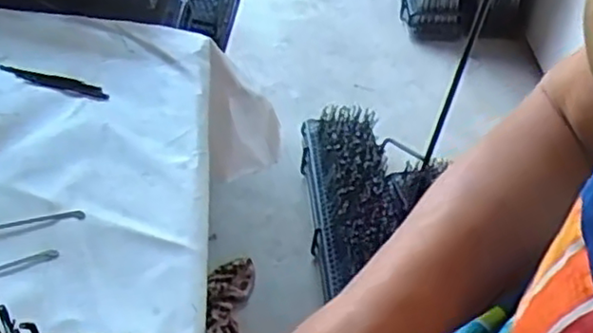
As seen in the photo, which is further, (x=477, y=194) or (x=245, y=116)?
(x=245, y=116)

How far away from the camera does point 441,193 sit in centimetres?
33.6

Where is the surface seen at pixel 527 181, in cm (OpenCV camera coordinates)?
(11.4, 0.8, 32.9)

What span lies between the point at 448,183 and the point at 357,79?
1398 mm

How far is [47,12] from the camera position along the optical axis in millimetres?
775

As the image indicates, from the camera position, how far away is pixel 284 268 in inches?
47.53

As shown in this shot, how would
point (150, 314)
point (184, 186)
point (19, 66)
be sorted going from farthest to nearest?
point (19, 66) → point (184, 186) → point (150, 314)

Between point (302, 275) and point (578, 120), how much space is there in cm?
91.7

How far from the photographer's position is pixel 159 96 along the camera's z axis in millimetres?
677

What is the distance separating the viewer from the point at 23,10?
768mm

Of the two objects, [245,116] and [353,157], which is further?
[353,157]

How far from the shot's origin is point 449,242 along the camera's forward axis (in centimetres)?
31.2

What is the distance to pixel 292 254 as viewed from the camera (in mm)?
1242

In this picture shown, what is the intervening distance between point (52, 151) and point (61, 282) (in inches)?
5.64

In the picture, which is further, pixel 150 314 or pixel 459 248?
pixel 150 314

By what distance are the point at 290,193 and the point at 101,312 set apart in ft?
2.856

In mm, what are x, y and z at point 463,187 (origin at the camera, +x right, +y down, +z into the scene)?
(83, 10, 330)

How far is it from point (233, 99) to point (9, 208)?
1.130ft

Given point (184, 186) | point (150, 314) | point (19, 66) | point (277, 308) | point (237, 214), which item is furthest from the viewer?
point (237, 214)

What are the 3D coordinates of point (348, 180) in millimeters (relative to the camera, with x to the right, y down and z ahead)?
(95, 26, 1221)

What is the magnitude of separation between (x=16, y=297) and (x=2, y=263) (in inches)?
1.49

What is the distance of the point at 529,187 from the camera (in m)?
0.329

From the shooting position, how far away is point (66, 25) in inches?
30.13
